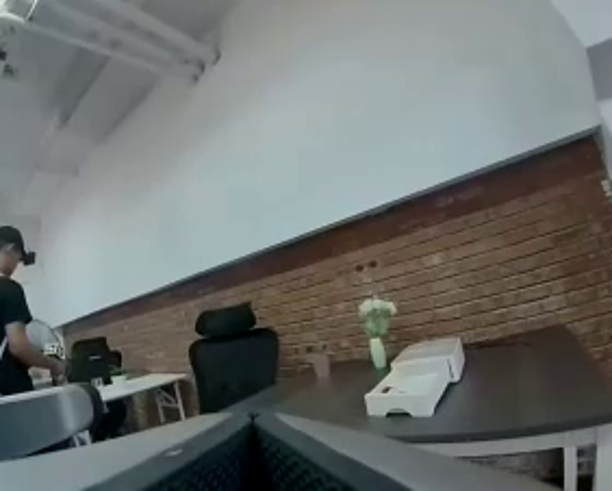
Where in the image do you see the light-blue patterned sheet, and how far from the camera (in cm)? This photo doesn't show any light-blue patterned sheet.
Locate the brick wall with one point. 480,233
